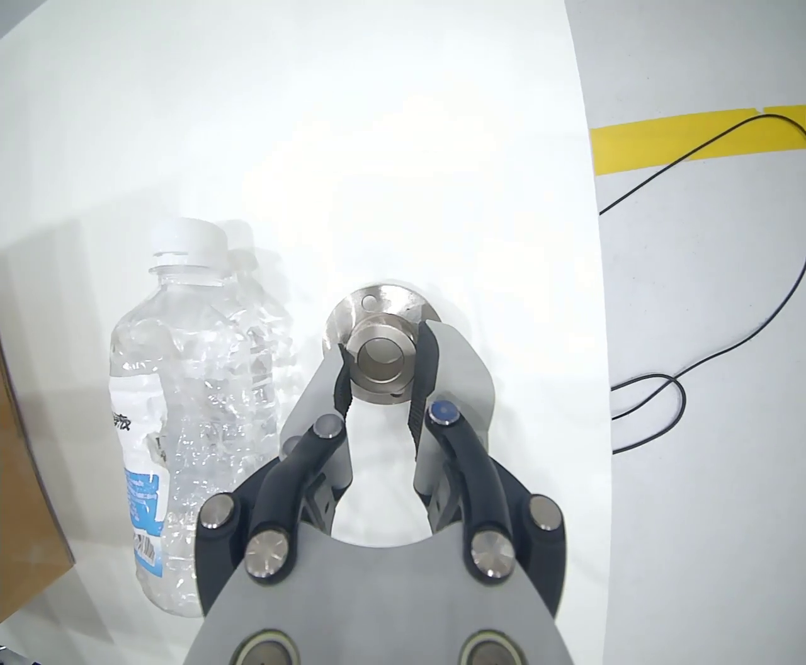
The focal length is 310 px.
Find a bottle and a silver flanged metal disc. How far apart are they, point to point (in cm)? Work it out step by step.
Bottle: at (189, 412), depth ≈ 12.8 cm
Silver flanged metal disc: at (376, 322), depth ≈ 11.8 cm
Difference in the image plane ≈ 8.7 cm
Depth difference = 12.8 − 11.8 = 1.0 cm
Straight-line distance = √(difference in the image plane² + depth difference²) = √(8.7² + 1.0²) = 8.8 cm
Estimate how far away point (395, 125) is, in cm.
13.6
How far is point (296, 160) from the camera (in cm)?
14.6
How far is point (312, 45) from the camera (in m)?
0.135
